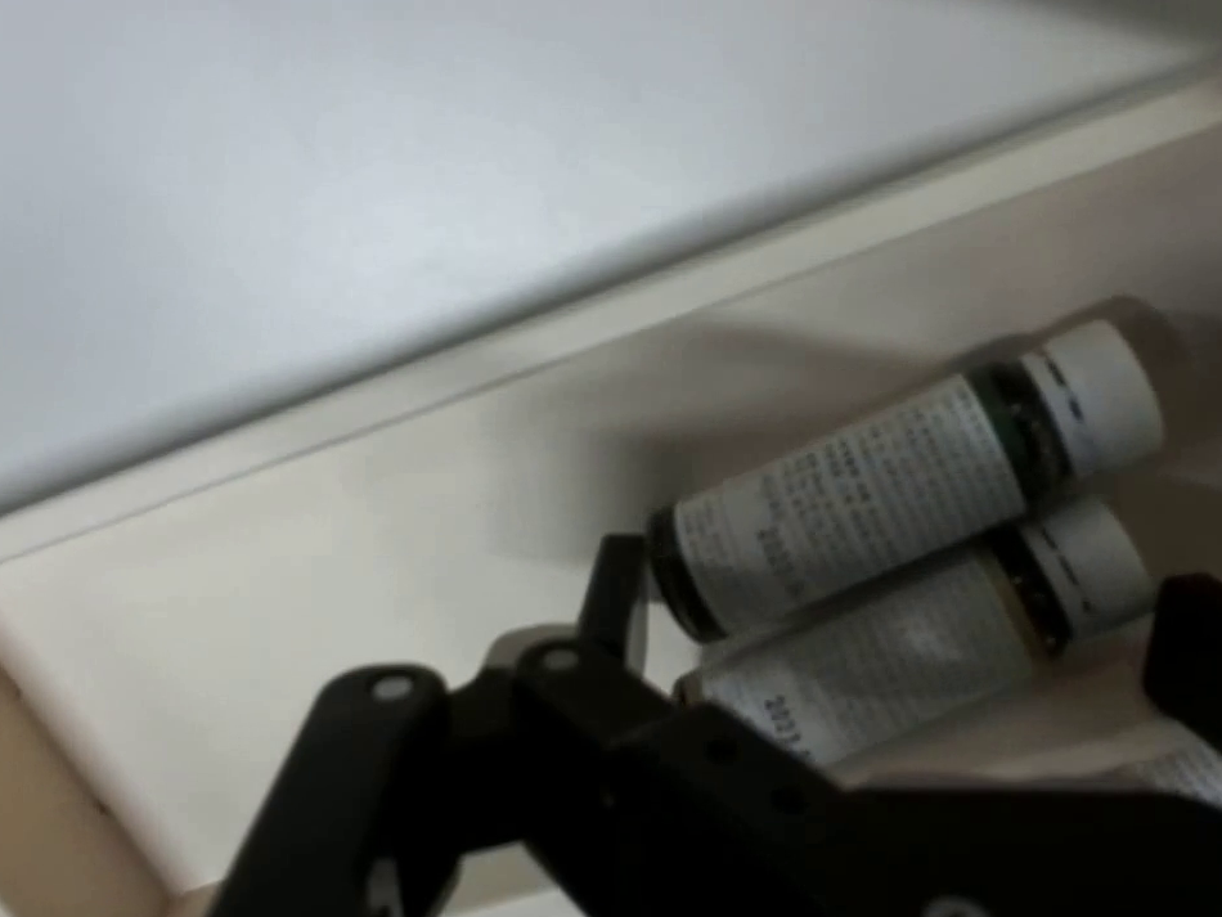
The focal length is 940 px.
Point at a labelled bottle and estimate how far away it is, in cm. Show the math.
Pixel: (937, 467)
Endpoints: (658, 587), (1146, 377)
Span in pixels = √((1146 − 658)² + (587 − 377)²) = 531 px
Real span ≈ 8.1 cm
Depth = focal length × real span / span in pixels = 940 × 8.1 / 531 = 14.3 cm
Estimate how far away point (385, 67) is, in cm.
14.3
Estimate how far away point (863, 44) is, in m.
0.139
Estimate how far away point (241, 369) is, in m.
0.161
